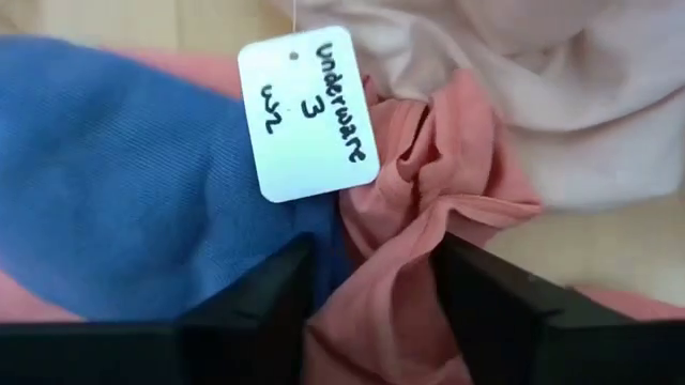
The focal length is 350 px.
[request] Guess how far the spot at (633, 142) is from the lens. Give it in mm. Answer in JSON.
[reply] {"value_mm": 114}
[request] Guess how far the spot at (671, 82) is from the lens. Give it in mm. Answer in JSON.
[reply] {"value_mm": 108}
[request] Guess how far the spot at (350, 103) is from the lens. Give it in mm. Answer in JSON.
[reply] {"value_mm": 95}
